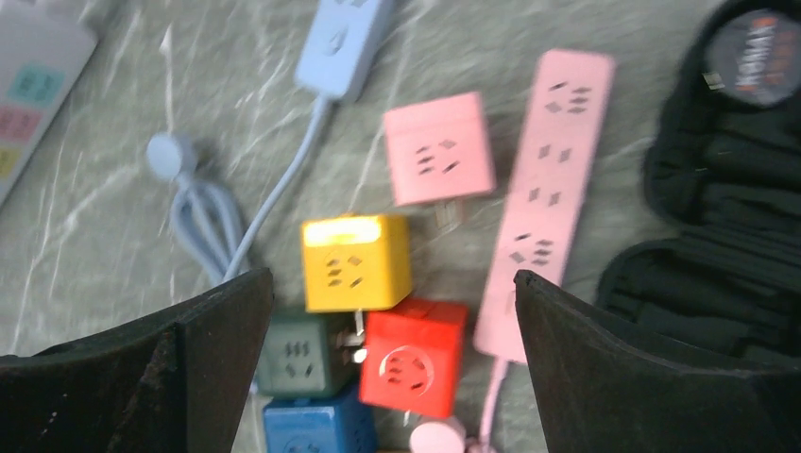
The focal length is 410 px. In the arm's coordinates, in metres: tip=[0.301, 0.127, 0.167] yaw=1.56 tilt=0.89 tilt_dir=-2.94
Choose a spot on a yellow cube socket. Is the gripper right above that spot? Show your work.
Yellow cube socket: pixel (357, 261)
Going straight down, the gripper lands at: (455, 248)
Gap right in the picture: about -0.053 m
Gap up in the picture: about -0.006 m
Picture right, in the arm's axes = (cos(yaw), sin(yaw)) = (cos(1.56), sin(1.56)) = (0.011, 1.000)
Picture up, in the arm's axes = (-sin(yaw), cos(yaw)) = (-1.000, 0.011)
Move = gap right * picture right + gap up * picture up = -0.053 * (0.011, 1.000) + (-0.006) * (-1.000, 0.011) = (0.005, -0.053) m
New position = tip + move = (0.301, 0.127) + (0.005, -0.053) = (0.306, 0.074) m
Distance to move = sqrt(0.005^2 + (-0.053)^2) = 0.053 m
Lined up (within 0.02 m)? 0.053 >= 0.02, so no
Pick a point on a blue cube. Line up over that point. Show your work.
Blue cube: pixel (310, 425)
Going straight down, the gripper lands at: (455, 248)
Gap right in the picture: about -0.087 m
Gap up in the picture: about -0.113 m
Picture right, in the arm's axes = (cos(yaw), sin(yaw)) = (cos(1.56), sin(1.56)) = (0.011, 1.000)
Picture up, in the arm's axes = (-sin(yaw), cos(yaw)) = (-1.000, 0.011)
Move = gap right * picture right + gap up * picture up = -0.087 * (0.011, 1.000) + (-0.113) * (-1.000, 0.011) = (0.112, -0.088) m
New position = tip + move = (0.301, 0.127) + (0.112, -0.088) = (0.413, 0.039) m
Distance to move = sqrt(0.112^2 + (-0.088)^2) = 0.142 m
Already lined up (within 0.02 m)? 0.142 >= 0.02, so no
